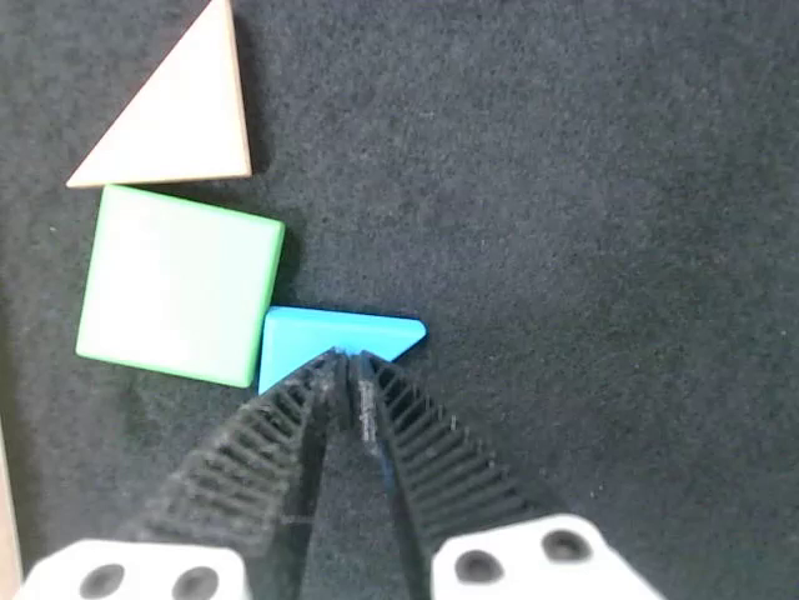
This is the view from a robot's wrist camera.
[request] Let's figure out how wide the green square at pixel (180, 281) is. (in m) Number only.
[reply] 0.037
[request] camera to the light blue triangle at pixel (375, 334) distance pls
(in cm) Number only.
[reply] 12.6
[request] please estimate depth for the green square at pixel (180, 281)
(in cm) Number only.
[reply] 11.7
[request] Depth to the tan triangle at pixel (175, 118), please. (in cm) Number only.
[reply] 11.7
